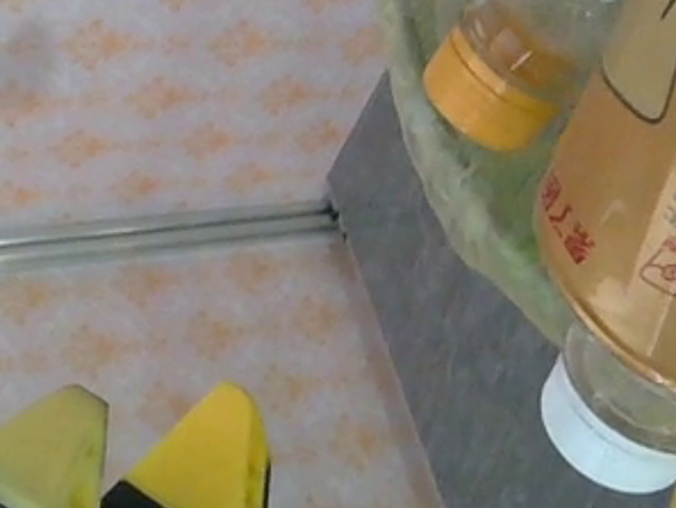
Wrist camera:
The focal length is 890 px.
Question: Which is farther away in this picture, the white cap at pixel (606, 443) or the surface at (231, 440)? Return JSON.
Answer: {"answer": "surface at (231, 440)"}

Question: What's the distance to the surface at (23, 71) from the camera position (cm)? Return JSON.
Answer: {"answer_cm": 70.8}

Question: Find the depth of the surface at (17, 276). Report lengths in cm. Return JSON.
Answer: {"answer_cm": 91.4}

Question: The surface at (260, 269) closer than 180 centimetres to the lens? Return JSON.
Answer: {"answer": true}

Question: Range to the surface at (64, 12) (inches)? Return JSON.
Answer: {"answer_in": 26.2}

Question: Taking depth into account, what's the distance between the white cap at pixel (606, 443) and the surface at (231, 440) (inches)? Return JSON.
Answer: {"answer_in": 8.1}

